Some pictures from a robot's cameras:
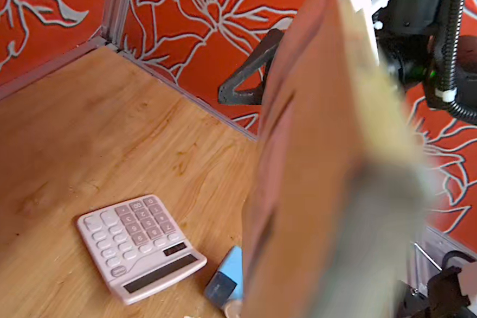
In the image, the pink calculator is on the left.
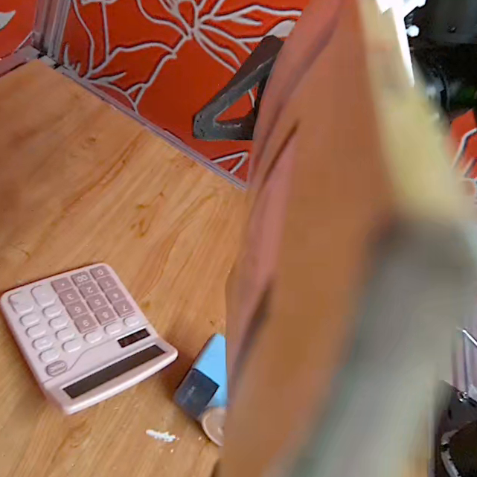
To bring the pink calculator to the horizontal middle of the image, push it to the right.
